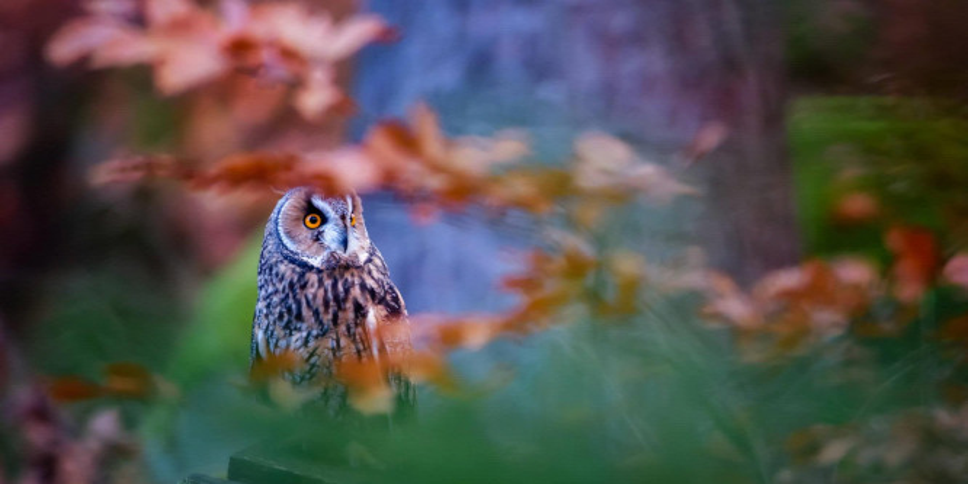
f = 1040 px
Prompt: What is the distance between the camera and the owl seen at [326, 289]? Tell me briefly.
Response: Roughly 998 mm from the viewpoint.

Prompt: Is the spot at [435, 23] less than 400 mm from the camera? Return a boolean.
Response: False

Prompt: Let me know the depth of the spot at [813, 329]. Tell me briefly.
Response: 1031 mm.

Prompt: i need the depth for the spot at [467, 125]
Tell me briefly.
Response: Roughly 1017 mm.

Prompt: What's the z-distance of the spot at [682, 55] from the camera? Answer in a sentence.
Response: The spot at [682, 55] sits about 1006 mm away.

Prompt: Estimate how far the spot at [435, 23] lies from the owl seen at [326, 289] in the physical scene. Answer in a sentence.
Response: They're about 281 mm apart.

